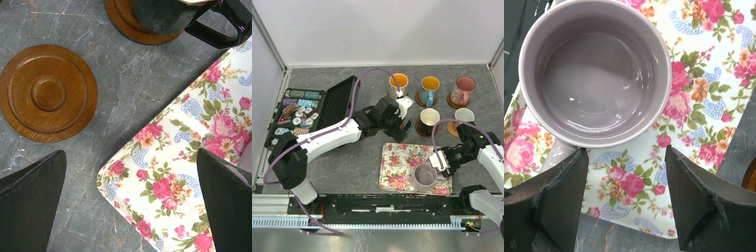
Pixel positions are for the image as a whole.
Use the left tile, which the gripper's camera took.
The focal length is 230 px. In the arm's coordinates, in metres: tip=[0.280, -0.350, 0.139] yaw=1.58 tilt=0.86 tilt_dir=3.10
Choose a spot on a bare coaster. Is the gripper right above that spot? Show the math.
Bare coaster: at (48, 93)
Going straight down, the gripper lands at: (124, 139)
Offset right in the picture ≈ -0.088 m
Offset up in the picture ≈ 0.054 m
Picture right, in the arm's axes = (cos(yaw), sin(yaw)) = (cos(1.58), sin(1.58)) = (-0.009, 1.000)
Picture up, in the arm's axes = (-sin(yaw), cos(yaw)) = (-1.000, -0.009)
Move = offset right · picture right + offset up · picture up = -0.088 · (-0.009, 1.000) + 0.054 · (-1.000, -0.009) = (-0.053, -0.088) m
Goal = tip + move = (0.280, -0.350) + (-0.053, -0.088) = (0.227, -0.438) m
Distance to move = √((-0.053)² + (-0.088)²) = 0.103 m
Lined up (within 0.02 m)? 0.103 ≥ 0.02, so no
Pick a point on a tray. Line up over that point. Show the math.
Tray: at (222, 120)
Going straight down, the gripper lands at: (124, 139)
Offset right in the picture ≈ 0.120 m
Offset up in the picture ≈ 0.023 m
Picture right, in the arm's axes = (cos(yaw), sin(yaw)) = (cos(1.58), sin(1.58)) = (-0.009, 1.000)
Picture up, in the arm's axes = (-sin(yaw), cos(yaw)) = (-1.000, -0.009)
Move = offset right · picture right + offset up · picture up = 0.120 · (-0.009, 1.000) + 0.023 · (-1.000, -0.009) = (-0.024, 0.120) m
Goal = tip + move = (0.280, -0.350) + (-0.024, 0.120) = (0.256, -0.230) m
Distance to move = √((-0.024)² + 0.120²) = 0.122 m
Lined up already (within 0.02 m)? 0.122 ≥ 0.02, so no
